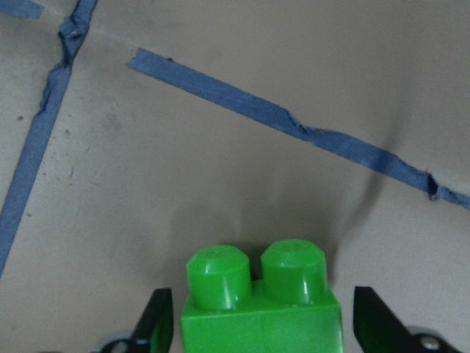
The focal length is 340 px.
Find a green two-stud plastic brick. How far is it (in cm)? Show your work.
Location: (286, 312)
Opposite edges: (189, 296), (333, 296)
Size in the image = 333 − 189 = 144 px
Real size ≈ 5.8 cm
Distance from the camera = focal length × real size / size in the image = 340 × 5.8 / 144 = 13.7 cm
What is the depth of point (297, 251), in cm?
13.8
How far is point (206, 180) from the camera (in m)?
0.156
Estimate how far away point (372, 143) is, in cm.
15.1
